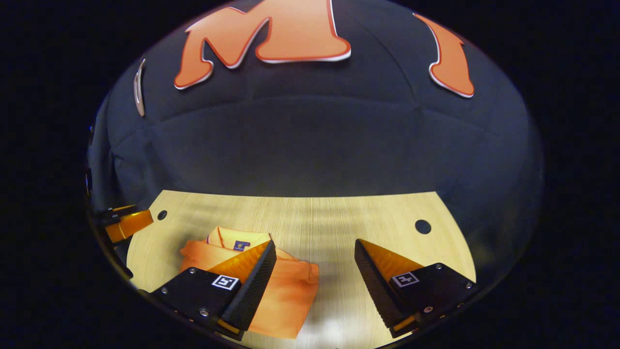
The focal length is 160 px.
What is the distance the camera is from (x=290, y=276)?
235 mm

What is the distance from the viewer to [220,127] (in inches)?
11.01

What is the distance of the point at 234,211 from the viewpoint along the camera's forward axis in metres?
0.388

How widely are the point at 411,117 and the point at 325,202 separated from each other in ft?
1.044

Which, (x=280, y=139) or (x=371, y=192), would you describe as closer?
(x=280, y=139)

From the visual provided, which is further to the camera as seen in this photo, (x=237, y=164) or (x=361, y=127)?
(x=237, y=164)

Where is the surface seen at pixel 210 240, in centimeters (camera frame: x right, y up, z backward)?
(-23.7, -16.5, -28.6)

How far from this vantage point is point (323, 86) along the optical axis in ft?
0.714

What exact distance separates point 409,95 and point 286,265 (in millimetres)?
437

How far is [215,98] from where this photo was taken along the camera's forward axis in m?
0.227

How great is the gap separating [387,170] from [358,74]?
25.6 cm

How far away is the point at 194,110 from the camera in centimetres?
24.2

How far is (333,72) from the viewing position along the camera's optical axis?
197 mm

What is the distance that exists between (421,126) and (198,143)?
0.519 m

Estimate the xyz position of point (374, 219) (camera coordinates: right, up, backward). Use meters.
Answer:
(0.156, -0.114, -0.347)

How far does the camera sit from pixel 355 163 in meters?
0.337

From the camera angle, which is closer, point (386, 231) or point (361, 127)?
point (361, 127)

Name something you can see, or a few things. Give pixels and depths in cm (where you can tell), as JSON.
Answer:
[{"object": "table", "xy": [310, 218], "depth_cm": 36.8}, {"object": "shirt", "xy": [286, 295]}]
